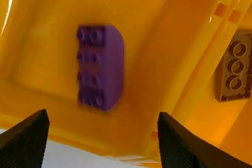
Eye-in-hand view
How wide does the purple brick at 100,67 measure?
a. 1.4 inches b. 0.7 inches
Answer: a
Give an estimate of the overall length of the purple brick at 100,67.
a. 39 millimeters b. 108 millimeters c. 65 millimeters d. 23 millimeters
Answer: c
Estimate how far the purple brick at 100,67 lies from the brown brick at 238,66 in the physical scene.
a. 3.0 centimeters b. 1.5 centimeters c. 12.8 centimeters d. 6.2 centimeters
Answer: c
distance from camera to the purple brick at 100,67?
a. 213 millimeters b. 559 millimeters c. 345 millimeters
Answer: a
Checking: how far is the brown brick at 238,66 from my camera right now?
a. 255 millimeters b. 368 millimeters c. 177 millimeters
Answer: a
